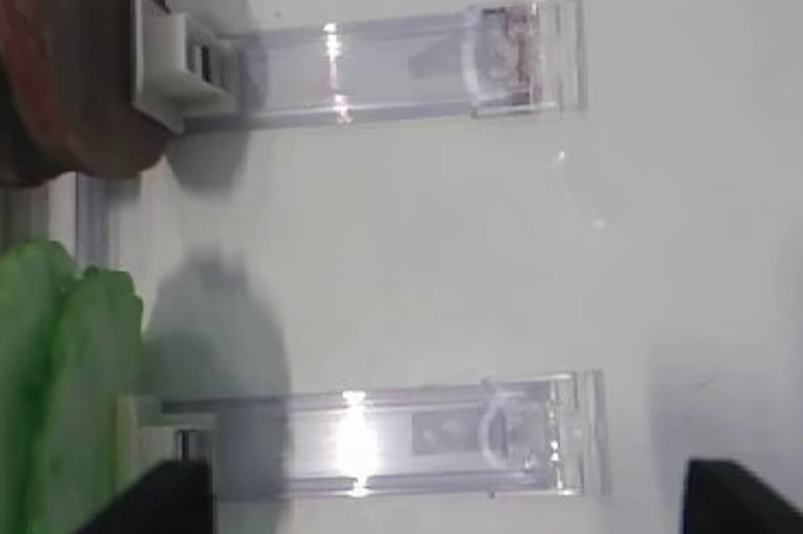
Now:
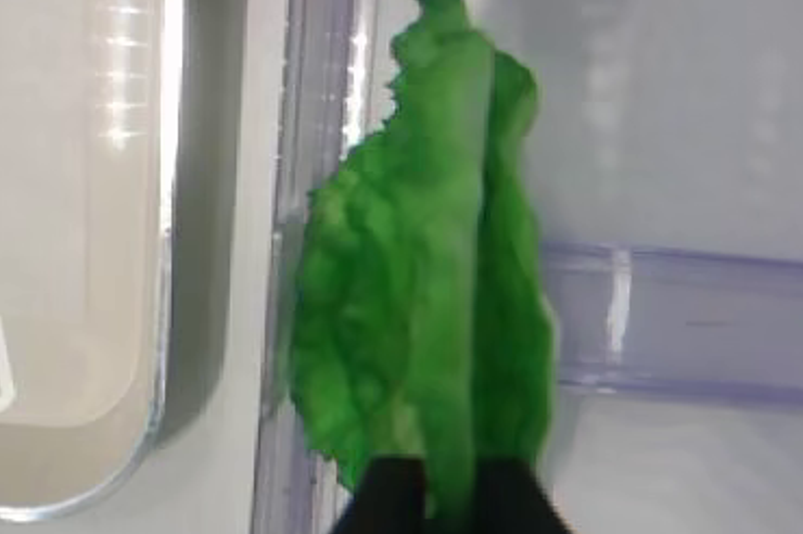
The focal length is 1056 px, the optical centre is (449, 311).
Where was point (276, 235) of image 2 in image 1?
hidden
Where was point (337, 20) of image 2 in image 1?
hidden
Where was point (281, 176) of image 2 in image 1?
hidden
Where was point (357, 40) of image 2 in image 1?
hidden
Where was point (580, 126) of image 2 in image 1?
[242, 326]
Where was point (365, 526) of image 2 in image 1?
on the gripper
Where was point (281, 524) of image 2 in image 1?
out of view
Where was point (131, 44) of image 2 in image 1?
out of view
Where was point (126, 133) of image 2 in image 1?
out of view
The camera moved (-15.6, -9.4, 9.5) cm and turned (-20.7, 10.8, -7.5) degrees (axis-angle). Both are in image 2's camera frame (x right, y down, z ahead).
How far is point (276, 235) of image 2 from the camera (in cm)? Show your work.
Match in image 1: hidden, so can't triangulate
Estimated depth ≈ 22.8 cm
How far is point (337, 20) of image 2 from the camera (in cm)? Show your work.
Match in image 1: hidden, so can't triangulate
Estimated depth ≈ 22.0 cm
